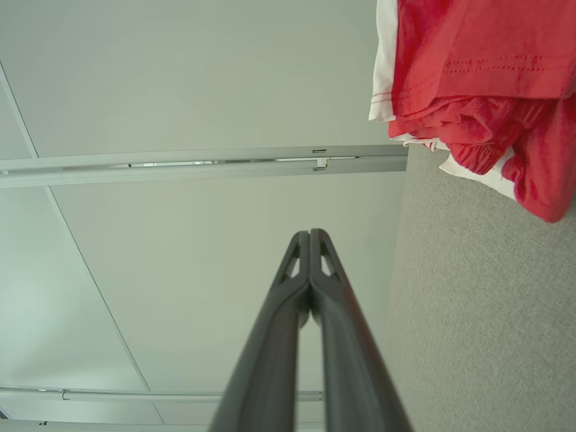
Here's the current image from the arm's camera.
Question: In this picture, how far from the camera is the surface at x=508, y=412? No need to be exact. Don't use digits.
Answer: nineteen centimetres

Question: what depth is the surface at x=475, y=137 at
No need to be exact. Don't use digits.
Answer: fourteen centimetres

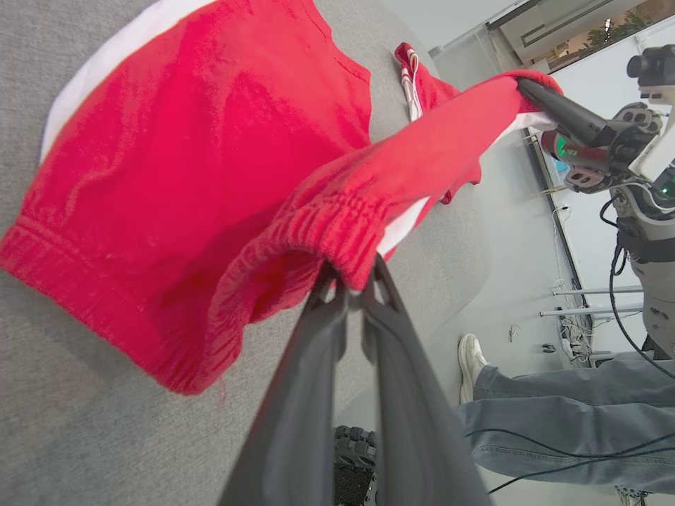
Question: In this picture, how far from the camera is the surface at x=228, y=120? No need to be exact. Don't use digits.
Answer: nineteen centimetres

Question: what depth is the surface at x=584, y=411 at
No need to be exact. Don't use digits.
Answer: sixty-four centimetres

